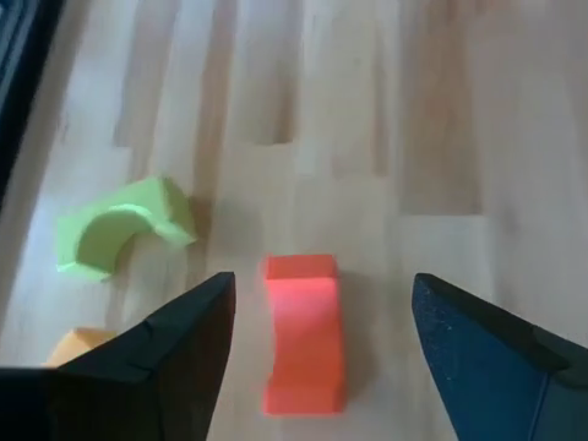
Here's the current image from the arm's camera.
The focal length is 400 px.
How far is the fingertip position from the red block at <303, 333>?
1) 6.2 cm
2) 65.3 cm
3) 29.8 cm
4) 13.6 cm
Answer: 1
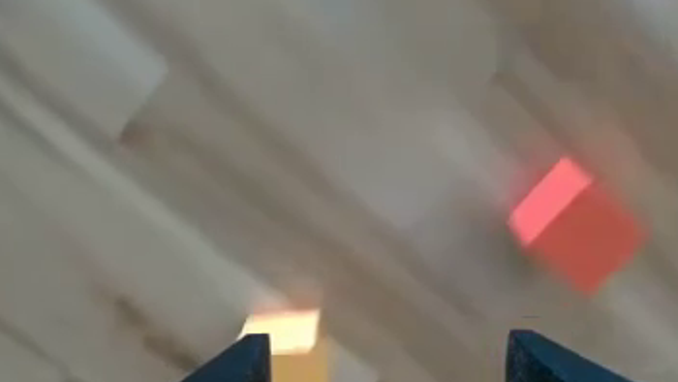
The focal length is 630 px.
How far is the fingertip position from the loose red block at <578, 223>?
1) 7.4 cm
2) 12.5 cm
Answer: 2
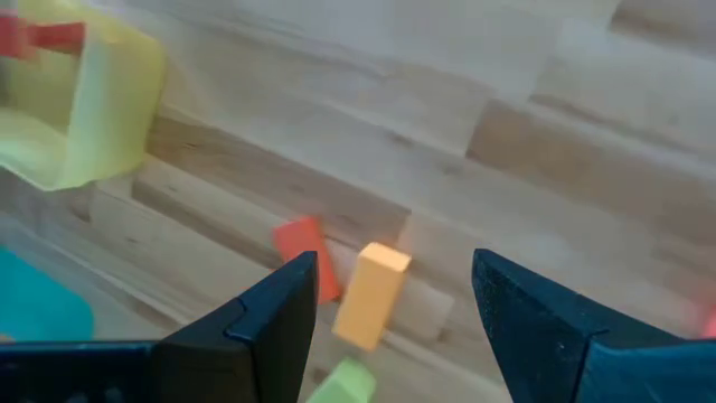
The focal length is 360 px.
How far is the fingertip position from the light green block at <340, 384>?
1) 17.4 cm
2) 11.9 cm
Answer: 1
